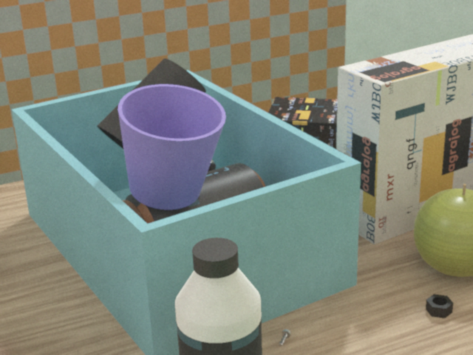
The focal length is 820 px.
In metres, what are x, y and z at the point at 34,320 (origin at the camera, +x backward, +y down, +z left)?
(-0.695, 0.122, 0.172)

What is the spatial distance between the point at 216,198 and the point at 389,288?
0.172 meters

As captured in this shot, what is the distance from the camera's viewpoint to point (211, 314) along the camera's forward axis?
0.527 metres

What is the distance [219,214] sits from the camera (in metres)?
0.614

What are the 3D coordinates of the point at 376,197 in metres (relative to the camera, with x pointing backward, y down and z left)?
(-0.763, 0.018, -0.131)

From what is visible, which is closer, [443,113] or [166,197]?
[166,197]

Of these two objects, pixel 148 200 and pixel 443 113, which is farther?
pixel 443 113

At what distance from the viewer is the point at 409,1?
3.448m

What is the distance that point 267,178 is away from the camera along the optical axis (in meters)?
0.797

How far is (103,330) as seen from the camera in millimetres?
679

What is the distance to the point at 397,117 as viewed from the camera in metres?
0.740

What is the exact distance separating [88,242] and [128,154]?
0.092m

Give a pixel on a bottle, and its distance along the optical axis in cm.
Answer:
[218, 305], 52.7 cm

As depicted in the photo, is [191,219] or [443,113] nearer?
[191,219]

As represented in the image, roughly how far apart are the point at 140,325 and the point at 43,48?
59.5cm

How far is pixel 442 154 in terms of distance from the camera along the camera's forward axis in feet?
2.595

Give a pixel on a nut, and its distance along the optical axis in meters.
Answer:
(439, 306), 0.675 meters

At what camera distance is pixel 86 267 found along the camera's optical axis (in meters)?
0.728

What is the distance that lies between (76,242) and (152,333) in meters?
0.152
